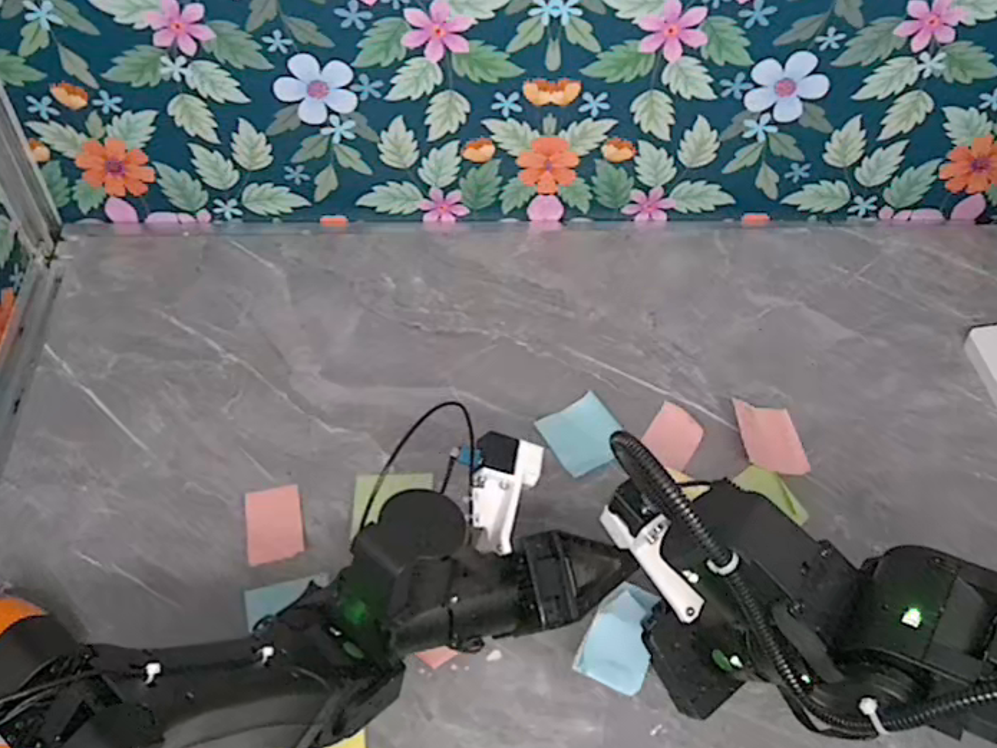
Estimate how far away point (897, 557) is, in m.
0.55
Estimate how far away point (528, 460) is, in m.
0.79
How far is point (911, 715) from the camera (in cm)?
50.5
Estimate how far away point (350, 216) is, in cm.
124.0
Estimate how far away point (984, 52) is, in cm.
109.4
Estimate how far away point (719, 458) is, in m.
1.04
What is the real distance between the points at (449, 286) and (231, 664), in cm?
65.6
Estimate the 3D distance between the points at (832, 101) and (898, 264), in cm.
21.0
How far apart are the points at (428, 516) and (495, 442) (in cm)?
12.4
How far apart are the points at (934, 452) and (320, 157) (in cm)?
72.1
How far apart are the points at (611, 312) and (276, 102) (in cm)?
42.7
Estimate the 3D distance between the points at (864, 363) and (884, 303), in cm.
9.0
